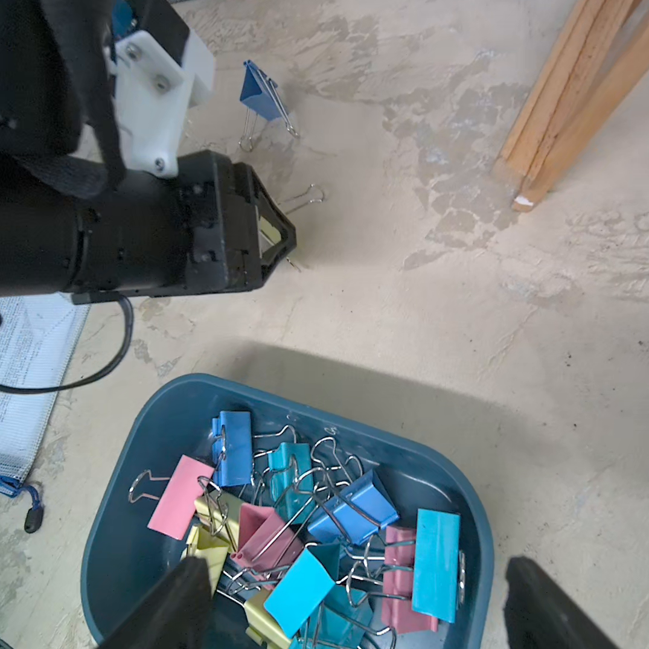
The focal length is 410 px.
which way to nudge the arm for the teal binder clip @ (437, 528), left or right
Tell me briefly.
My answer: right.
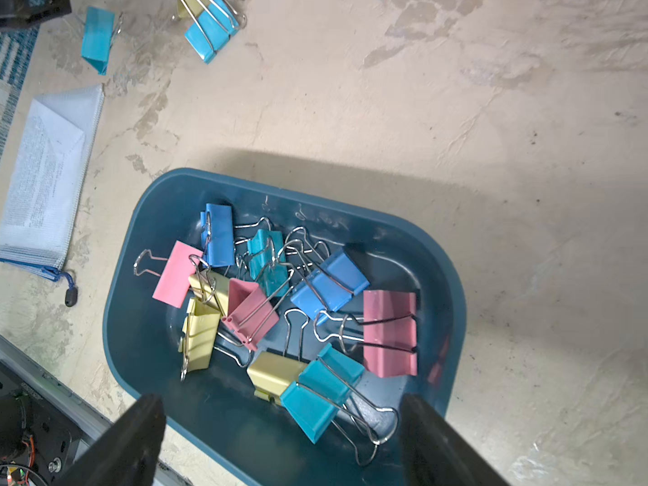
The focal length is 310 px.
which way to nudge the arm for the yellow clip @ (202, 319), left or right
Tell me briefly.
My answer: left.
